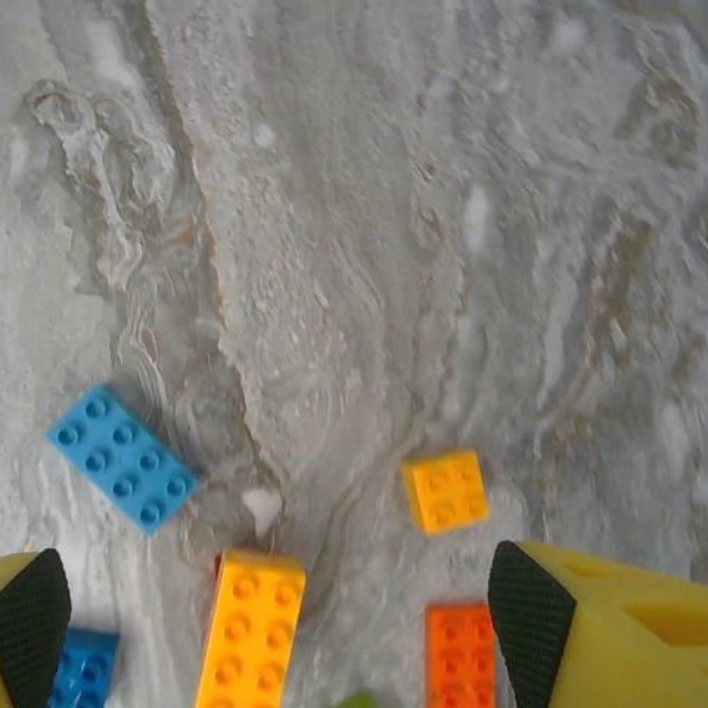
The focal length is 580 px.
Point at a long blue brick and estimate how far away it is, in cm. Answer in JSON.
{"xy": [123, 457], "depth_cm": 24.9}
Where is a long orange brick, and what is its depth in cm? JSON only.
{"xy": [251, 627], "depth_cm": 21.5}
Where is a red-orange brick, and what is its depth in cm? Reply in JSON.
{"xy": [460, 657], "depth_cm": 27.3}
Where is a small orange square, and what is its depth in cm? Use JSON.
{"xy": [446, 491], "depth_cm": 26.6}
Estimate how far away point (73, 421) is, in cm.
24.7
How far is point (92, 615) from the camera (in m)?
0.27
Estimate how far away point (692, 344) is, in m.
0.30
